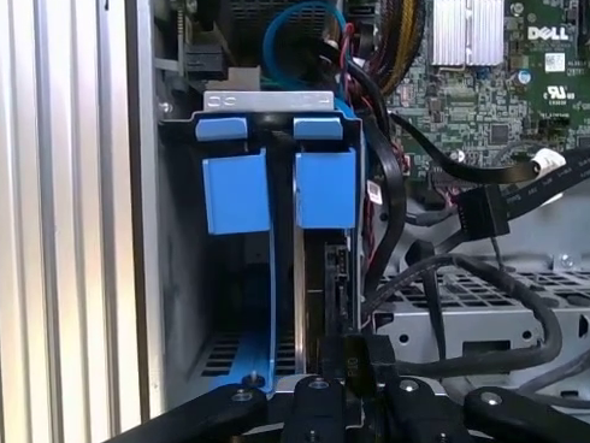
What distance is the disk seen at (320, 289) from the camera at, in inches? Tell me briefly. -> Measured from the camera, the disk seen at (320, 289) is 6.8 inches away.
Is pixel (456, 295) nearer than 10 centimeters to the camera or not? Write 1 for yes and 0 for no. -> 0
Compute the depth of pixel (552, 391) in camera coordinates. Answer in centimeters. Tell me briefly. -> Measured from the camera, pixel (552, 391) is 22.5 centimeters away.
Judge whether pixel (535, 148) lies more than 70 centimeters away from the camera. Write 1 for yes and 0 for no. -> 0
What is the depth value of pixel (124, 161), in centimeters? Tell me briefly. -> The z-distance from the camera to pixel (124, 161) is 31.6 centimeters.
